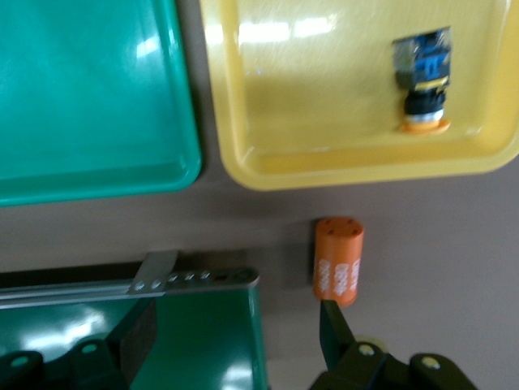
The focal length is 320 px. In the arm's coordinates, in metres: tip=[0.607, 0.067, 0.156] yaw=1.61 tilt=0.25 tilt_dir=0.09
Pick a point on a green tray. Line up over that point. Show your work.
Green tray: at (98, 119)
Where the gripper would land: (246, 199)
Offset right in the picture ≈ -0.131 m
Offset up in the picture ≈ 0.080 m
Picture right, in the arm's axes = (cos(yaw), sin(yaw)) = (cos(1.61), sin(1.61)) = (-0.039, 0.999)
Picture up, in the arm's axes = (-sin(yaw), cos(yaw)) = (-0.999, -0.039)
Move = offset right × picture right + offset up × picture up = -0.131 × (-0.039, 0.999) + 0.080 × (-0.999, -0.039) = (-0.075, -0.134) m
New position = tip + move = (0.607, 0.067) + (-0.075, -0.134) = (0.532, -0.067) m
Distance to move = √((-0.075)² + (-0.134)²) = 0.154 m
Lined up already (within 0.02 m)? 0.154 ≥ 0.02, so no
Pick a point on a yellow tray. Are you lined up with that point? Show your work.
Yellow tray: at (309, 97)
Where the gripper would land: (246, 199)
Offset right in the picture ≈ 0.058 m
Offset up in the picture ≈ 0.097 m
Picture right, in the arm's axes = (cos(yaw), sin(yaw)) = (cos(1.61), sin(1.61)) = (-0.039, 0.999)
Picture up, in the arm's axes = (-sin(yaw), cos(yaw)) = (-0.999, -0.039)
Move = offset right × picture right + offset up × picture up = 0.058 × (-0.039, 0.999) + 0.097 × (-0.999, -0.039) = (-0.099, 0.054) m
New position = tip + move = (0.607, 0.067) + (-0.099, 0.054) = (0.508, 0.121) m
Distance to move = √((-0.099)² + 0.054²) = 0.113 m
Lined up (within 0.02 m)? 0.113 ≥ 0.02, so no
